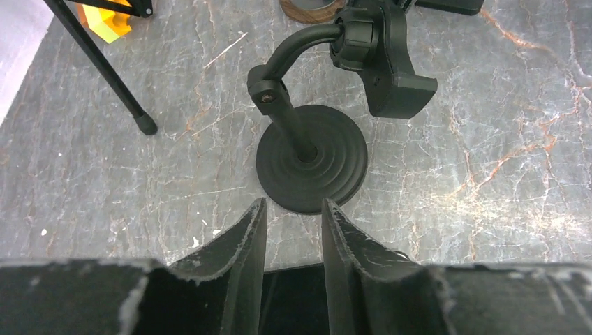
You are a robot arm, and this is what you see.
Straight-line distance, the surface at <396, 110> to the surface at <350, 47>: 37 millimetres.
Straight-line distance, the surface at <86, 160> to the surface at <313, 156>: 293 millimetres.
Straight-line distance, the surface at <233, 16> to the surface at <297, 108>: 168 millimetres.
